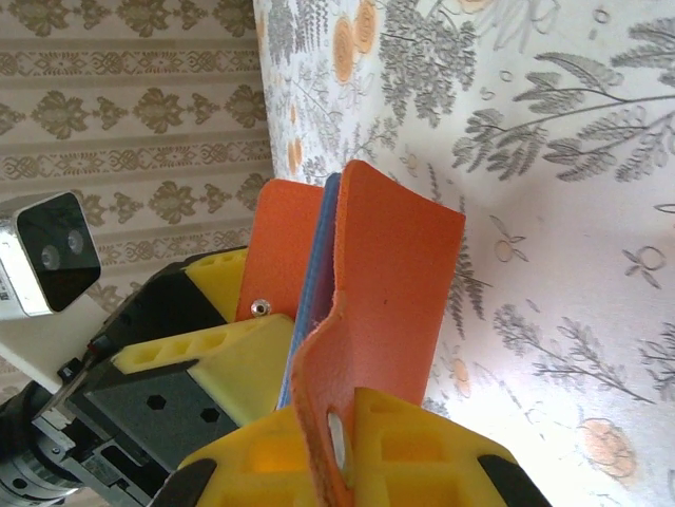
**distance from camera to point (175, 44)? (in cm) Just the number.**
62.8

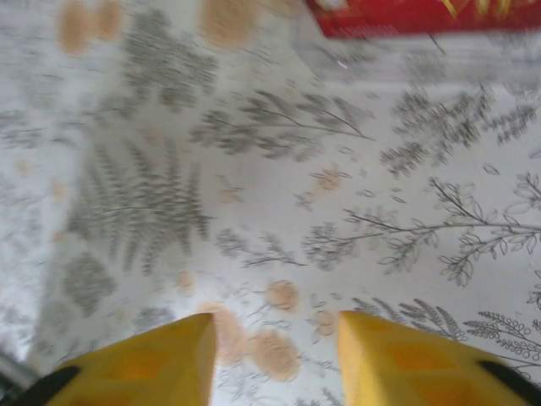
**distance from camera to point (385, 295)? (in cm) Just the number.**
15.8

